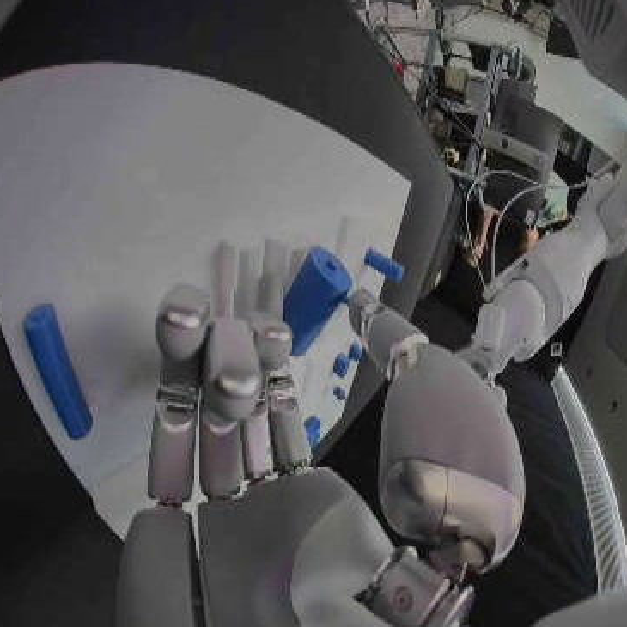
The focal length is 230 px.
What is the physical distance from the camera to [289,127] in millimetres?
122

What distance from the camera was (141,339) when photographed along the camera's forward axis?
9.9cm

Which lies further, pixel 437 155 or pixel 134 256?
pixel 437 155

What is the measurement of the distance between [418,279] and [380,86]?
47.7 cm

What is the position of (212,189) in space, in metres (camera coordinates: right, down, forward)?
(-0.050, -0.050, 0.103)

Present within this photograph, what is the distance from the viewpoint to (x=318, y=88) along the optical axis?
0.413 feet

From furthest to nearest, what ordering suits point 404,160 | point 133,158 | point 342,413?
point 342,413 → point 404,160 → point 133,158

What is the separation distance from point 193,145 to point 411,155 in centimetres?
27.8

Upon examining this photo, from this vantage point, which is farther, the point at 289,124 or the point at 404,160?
the point at 404,160

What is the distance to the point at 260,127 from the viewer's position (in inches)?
4.27

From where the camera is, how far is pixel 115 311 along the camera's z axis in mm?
84

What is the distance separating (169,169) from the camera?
83mm

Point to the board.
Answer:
(114,184)

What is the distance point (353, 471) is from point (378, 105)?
3.273ft

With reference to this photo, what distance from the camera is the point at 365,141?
0.604 feet

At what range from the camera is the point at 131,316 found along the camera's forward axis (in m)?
0.092

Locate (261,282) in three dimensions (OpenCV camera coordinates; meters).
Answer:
(-0.034, -0.017, 0.152)

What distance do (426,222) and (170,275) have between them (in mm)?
477

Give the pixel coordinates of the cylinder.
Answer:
(313, 296)
